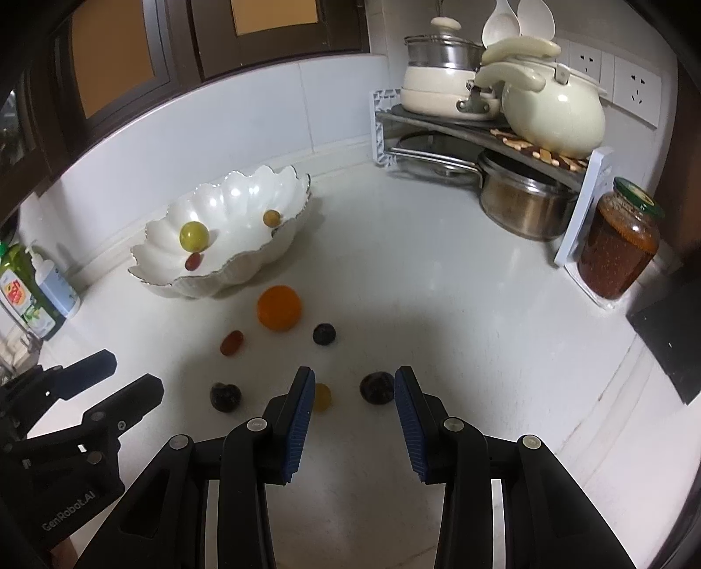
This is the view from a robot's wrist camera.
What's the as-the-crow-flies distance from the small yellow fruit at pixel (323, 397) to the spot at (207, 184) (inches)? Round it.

17 in

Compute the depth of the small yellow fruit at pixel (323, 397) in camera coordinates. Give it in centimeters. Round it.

20 cm

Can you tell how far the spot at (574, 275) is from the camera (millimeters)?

270 mm

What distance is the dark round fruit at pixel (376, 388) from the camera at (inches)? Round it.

8 in

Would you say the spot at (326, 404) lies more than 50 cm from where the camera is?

no

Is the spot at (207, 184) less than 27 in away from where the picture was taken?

yes

